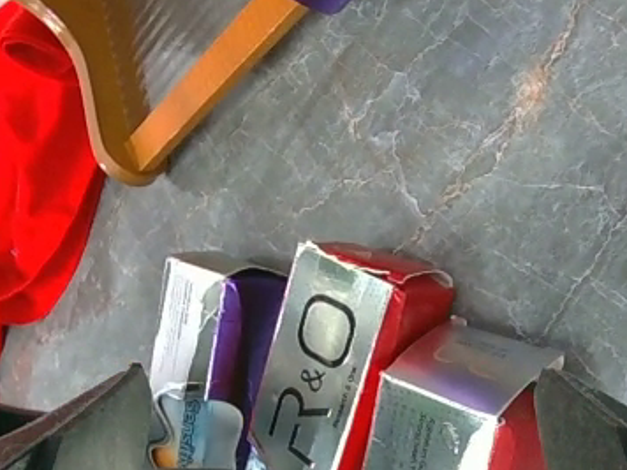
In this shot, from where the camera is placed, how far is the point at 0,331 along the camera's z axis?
554 millimetres

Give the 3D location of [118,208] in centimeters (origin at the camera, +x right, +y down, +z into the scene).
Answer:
(-12.2, -1.6, 44.3)

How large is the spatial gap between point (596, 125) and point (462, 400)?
99 millimetres

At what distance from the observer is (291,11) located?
0.997ft

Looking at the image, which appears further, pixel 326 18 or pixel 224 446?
pixel 326 18

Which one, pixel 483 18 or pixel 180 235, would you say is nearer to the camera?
pixel 483 18

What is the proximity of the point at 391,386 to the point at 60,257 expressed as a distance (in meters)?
0.323

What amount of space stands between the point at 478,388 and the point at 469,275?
0.182 ft

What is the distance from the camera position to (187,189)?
389mm

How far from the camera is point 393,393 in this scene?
0.727 ft

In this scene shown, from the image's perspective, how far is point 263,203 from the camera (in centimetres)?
34.0

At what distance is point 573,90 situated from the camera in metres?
0.229

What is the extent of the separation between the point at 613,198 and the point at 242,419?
7.00 inches

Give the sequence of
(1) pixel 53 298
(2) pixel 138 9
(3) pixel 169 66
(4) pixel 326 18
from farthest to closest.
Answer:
(1) pixel 53 298
(2) pixel 138 9
(3) pixel 169 66
(4) pixel 326 18

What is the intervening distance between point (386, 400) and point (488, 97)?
0.116 meters

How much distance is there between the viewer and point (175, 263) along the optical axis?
317mm

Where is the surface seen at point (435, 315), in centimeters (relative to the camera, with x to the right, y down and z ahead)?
(4.4, 2.9, 24.6)

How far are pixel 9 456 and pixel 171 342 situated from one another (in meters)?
0.218

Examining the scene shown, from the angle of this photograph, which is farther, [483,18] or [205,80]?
[205,80]

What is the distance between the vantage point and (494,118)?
250 millimetres

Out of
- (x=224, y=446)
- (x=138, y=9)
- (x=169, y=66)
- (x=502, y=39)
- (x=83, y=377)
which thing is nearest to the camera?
(x=502, y=39)

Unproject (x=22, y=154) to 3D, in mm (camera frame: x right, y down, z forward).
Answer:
(-189, -52, 462)

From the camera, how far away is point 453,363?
22.0cm
